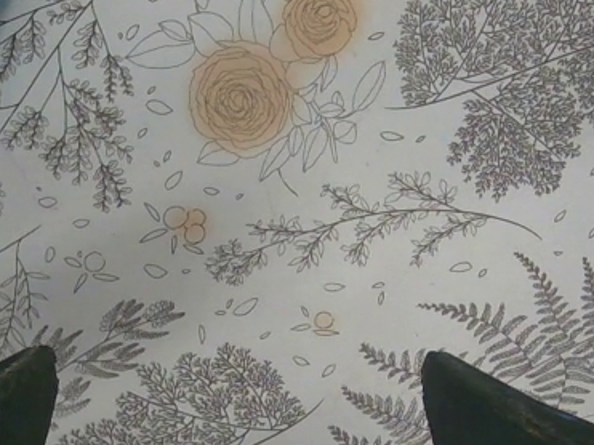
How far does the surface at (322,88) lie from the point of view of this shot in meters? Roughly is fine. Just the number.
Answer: 0.25
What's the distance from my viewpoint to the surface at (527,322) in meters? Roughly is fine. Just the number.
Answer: 0.26
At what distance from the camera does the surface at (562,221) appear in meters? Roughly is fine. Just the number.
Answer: 0.26
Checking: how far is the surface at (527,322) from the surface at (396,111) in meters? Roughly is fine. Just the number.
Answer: 0.10
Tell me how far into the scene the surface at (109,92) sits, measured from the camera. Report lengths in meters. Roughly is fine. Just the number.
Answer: 0.24
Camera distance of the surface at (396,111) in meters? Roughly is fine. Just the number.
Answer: 0.25
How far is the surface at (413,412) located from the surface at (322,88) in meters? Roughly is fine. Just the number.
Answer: 0.14
